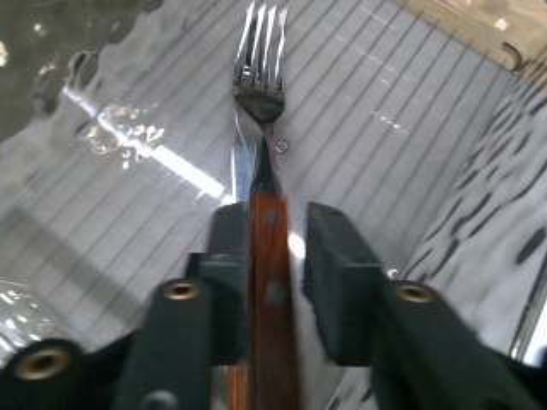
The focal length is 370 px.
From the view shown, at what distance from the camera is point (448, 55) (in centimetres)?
20.6

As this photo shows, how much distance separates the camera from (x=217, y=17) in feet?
0.613

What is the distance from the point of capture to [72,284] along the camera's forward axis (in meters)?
0.140

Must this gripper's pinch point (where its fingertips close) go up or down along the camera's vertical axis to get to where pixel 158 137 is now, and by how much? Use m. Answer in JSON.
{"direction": "up", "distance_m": 0.037}

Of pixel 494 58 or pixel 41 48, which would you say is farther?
pixel 494 58

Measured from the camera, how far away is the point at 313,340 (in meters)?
0.145

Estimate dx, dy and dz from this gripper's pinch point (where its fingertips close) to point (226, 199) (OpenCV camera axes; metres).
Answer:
(-0.019, -0.009, 0.047)

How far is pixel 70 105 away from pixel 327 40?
5.10 inches

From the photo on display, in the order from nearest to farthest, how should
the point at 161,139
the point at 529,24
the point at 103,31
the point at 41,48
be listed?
1. the point at 41,48
2. the point at 103,31
3. the point at 161,139
4. the point at 529,24

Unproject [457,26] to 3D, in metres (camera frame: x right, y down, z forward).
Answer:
(0.098, -0.096, 0.209)

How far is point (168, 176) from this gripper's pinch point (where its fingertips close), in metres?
0.066

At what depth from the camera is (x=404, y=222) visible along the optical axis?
0.173 m

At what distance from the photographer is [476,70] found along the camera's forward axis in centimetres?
20.6

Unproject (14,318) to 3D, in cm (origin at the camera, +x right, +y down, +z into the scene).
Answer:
(-10.0, 4.4, 13.3)

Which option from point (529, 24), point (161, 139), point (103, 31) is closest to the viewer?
point (103, 31)

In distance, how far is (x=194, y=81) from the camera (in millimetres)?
174

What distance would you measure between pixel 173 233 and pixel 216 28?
0.107m

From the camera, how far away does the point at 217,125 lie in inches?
6.67

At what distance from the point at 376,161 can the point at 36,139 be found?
0.147m

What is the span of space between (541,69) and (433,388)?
7.50 inches

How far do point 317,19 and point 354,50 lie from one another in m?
0.026

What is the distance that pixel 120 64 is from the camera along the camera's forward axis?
0.154 meters

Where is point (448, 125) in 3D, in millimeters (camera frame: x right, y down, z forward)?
(86, -40, 193)

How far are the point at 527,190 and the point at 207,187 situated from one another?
113 millimetres

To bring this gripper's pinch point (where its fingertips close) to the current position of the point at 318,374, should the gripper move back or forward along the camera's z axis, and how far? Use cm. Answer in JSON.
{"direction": "forward", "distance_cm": 3.2}

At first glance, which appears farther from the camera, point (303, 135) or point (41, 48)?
point (303, 135)

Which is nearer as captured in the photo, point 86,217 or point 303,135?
point 86,217
